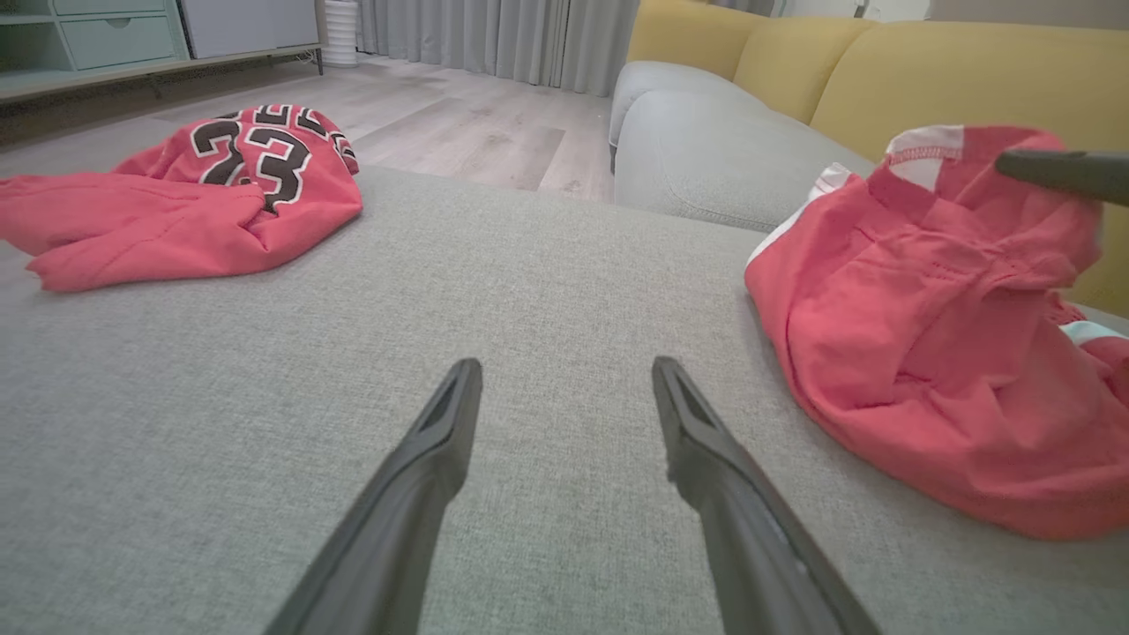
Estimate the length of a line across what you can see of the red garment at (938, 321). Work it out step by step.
True span ≈ 17.8 cm
Opposite edges: (899, 137), (981, 519)
Span in the image = √((981 − 899)² + (519 − 137)²) = 391 px
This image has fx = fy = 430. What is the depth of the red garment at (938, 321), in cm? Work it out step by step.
Depth = focal length × true span ÷ span in the image = 430 × 17.8 ÷ 391 = 19.6 cm
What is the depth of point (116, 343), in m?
0.190
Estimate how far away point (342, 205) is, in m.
0.299
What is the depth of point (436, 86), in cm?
265.4
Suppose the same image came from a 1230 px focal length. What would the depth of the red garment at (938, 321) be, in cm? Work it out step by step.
Depth = focal length × true span ÷ span in the image = 1230 × 17.8 ÷ 391 = 56.0 cm
